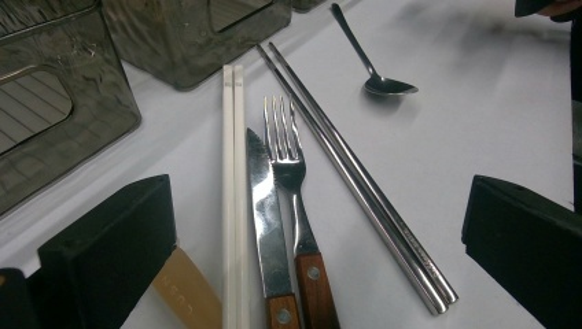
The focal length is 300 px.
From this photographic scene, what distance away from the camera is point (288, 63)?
259 mm

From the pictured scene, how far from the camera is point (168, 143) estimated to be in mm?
191

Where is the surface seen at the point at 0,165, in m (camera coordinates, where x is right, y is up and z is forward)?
(-0.134, 0.000, 0.137)

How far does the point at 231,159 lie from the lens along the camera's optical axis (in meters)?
0.183

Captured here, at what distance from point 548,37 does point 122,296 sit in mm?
459

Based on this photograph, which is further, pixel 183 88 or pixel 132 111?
pixel 183 88

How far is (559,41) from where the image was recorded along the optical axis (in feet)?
1.086

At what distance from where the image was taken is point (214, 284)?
14.0cm

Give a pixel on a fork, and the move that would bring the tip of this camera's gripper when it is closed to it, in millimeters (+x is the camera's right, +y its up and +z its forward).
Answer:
[293,180], offset (-8, -2, 63)

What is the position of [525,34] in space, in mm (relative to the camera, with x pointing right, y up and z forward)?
(266, 147, 336)

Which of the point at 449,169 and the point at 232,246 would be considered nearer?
the point at 232,246

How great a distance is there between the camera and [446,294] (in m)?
0.146

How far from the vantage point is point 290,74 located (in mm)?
246

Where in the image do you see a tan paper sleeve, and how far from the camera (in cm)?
(185, 291), 12.8 cm

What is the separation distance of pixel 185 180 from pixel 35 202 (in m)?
0.078

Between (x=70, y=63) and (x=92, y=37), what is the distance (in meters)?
0.016

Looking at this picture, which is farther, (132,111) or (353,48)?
(353,48)

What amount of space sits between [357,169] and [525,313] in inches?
4.35

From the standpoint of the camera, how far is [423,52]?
0.958 feet

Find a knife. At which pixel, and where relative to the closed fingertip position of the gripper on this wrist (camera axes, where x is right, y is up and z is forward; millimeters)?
(265, 221), offset (-23, -22, 43)
